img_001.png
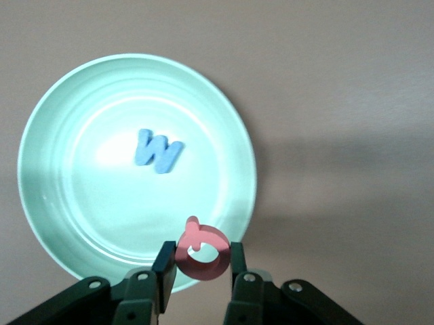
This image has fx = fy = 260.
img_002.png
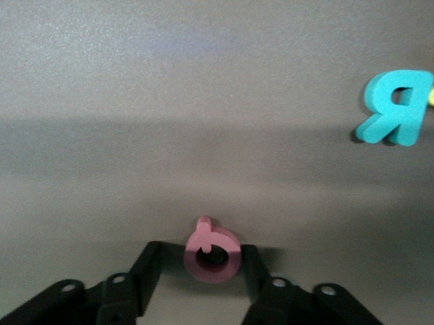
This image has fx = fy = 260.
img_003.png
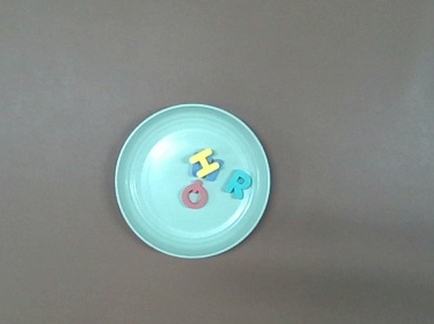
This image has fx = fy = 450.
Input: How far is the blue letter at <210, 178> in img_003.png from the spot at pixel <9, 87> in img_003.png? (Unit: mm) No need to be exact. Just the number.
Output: 294
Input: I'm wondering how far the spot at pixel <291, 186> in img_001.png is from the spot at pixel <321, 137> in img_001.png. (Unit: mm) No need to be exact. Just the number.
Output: 49
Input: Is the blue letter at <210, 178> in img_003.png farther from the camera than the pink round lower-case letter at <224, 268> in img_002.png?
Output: yes
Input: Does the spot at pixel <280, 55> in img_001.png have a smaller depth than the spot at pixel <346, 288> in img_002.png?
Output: no
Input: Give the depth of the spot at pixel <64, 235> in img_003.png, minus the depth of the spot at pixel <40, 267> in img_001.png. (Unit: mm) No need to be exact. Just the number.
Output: 335
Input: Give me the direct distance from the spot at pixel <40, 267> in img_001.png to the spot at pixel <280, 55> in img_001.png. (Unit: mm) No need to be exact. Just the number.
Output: 299
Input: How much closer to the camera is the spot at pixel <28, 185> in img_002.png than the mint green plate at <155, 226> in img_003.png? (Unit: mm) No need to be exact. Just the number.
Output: 442
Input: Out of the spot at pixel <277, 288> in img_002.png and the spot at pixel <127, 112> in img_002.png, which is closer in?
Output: spot at pixel <277, 288> in img_002.png
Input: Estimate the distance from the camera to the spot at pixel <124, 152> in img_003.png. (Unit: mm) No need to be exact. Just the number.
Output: 568
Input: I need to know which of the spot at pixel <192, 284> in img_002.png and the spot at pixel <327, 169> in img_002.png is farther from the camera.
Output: spot at pixel <192, 284> in img_002.png
